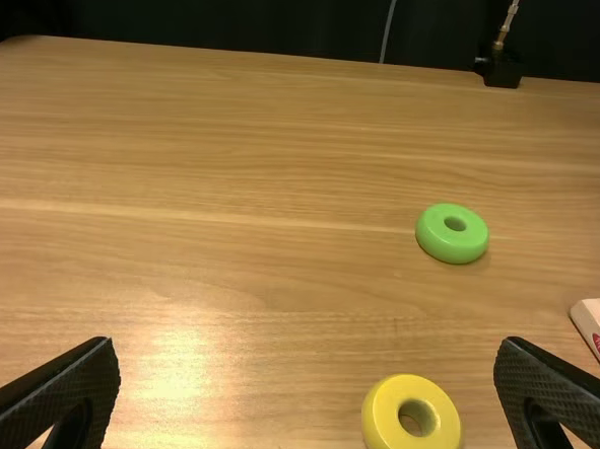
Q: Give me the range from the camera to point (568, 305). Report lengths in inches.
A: 10.7 inches
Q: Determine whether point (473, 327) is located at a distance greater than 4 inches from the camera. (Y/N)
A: Y
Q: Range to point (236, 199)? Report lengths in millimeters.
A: 328 millimeters
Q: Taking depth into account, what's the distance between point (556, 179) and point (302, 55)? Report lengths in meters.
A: 0.405 meters
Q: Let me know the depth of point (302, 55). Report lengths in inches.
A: 24.3 inches
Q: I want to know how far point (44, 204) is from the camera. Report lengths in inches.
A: 12.1 inches
